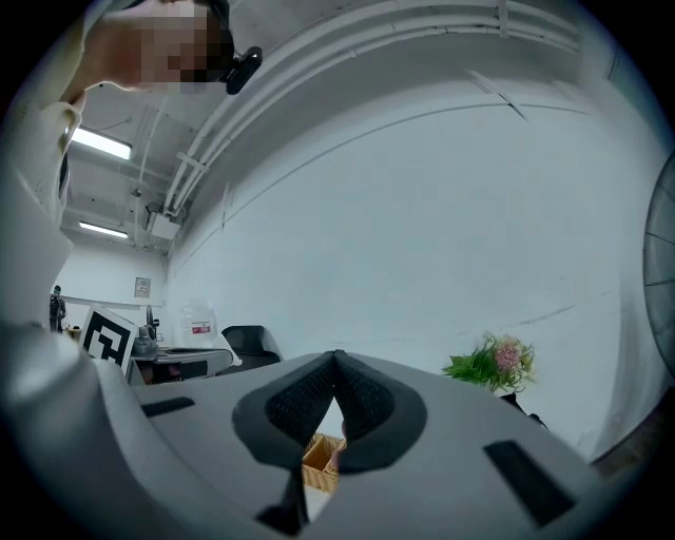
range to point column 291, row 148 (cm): 109.5
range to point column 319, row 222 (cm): 81.2
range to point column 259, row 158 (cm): 132.7
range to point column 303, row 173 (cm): 95.8
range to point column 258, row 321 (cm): 90.8
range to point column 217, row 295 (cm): 124.8
